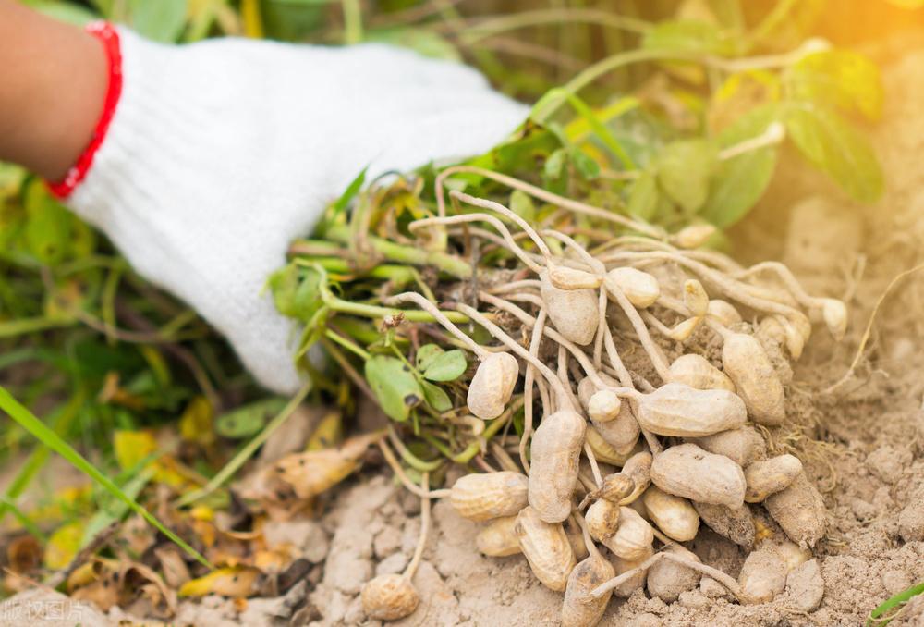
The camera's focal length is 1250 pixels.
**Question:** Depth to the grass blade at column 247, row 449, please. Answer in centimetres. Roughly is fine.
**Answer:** 49 cm.

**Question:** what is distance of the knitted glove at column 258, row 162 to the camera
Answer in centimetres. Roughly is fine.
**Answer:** 48 cm.

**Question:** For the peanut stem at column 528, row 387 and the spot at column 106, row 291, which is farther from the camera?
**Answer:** The spot at column 106, row 291.

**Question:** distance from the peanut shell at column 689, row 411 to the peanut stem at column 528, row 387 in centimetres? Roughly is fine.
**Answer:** 5 cm.

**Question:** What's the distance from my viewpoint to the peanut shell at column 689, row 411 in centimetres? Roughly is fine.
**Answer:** 37 cm.

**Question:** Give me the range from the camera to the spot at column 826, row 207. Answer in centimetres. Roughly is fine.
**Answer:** 49 cm.

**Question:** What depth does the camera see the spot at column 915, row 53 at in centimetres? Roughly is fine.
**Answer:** 51 cm.

